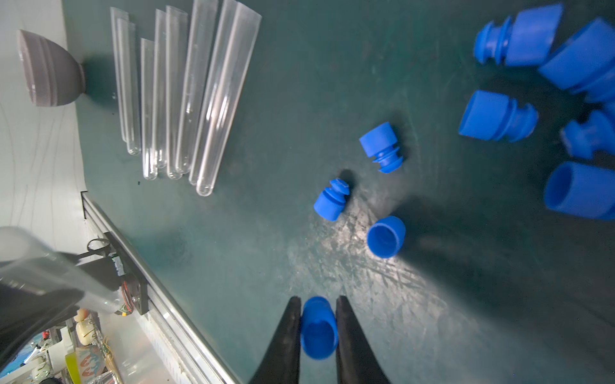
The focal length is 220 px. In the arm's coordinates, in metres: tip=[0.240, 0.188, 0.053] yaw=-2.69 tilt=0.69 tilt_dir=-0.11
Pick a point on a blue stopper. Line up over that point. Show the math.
Blue stopper: at (318, 329)
Where the gripper would land: (358, 267)
Offset right in the picture: about 0.008 m (measured in the arm's xy plane; from this camera angle, the point appears left of the landing spot)
Offset up in the picture: about 0.001 m
Picture right, in the arm's axes = (cos(yaw), sin(yaw)) = (cos(-2.69), sin(-2.69)) = (-0.900, -0.436)
Picture up, in the arm's axes = (-sin(yaw), cos(yaw)) = (0.436, -0.900)
Move = offset right * picture right + offset up * picture up = 0.008 * (-0.900, -0.436) + 0.001 * (0.436, -0.900) = (-0.007, -0.004) m
Target = tip + move = (0.240, 0.188) + (-0.007, -0.004) = (0.233, 0.184) m
Length of the move = sqrt((-0.007)^2 + (-0.004)^2) = 0.008 m
Lined up before moving (within 0.02 m)? 0.008 < 0.02, so yes
